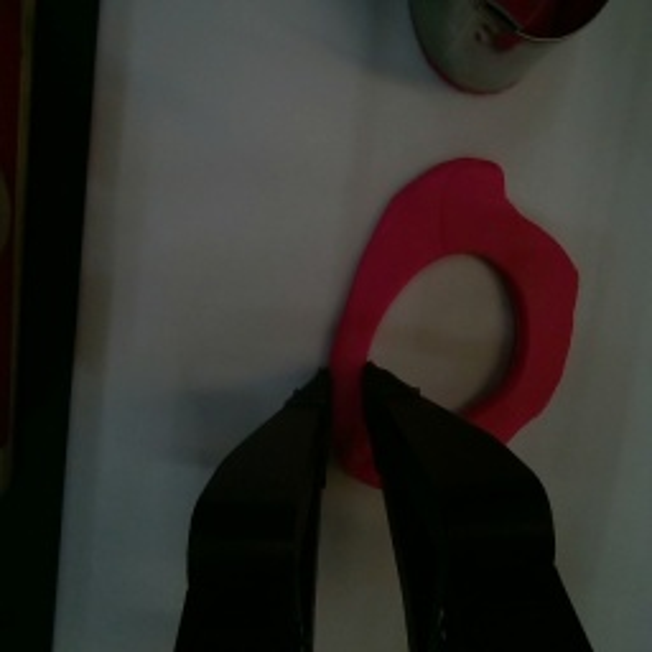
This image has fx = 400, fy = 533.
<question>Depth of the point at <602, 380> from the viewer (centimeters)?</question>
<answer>15.1</answer>
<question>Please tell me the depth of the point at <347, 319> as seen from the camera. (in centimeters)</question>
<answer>13.3</answer>
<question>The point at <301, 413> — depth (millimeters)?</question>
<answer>110</answer>
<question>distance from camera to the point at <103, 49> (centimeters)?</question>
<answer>11.9</answer>
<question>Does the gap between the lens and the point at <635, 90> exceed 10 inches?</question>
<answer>no</answer>
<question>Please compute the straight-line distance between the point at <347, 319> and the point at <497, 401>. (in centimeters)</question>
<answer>5.9</answer>
